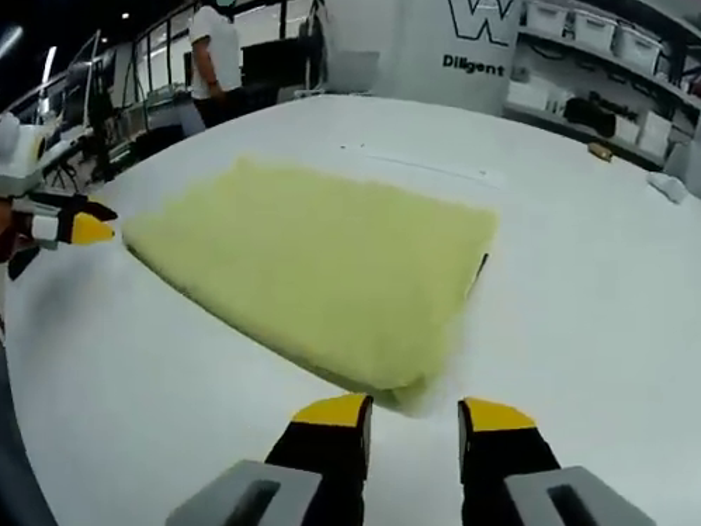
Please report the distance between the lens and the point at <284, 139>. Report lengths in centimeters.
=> The depth is 52.2 cm.
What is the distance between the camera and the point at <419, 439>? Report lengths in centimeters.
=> 12.7 cm, roughly.
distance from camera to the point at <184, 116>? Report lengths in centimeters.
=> The point at <184, 116> sits about 192.3 cm away.
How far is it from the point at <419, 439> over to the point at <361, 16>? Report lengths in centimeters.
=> They're about 265.8 cm apart.
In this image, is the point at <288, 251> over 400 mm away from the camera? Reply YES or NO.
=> NO
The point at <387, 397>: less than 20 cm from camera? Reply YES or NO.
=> YES
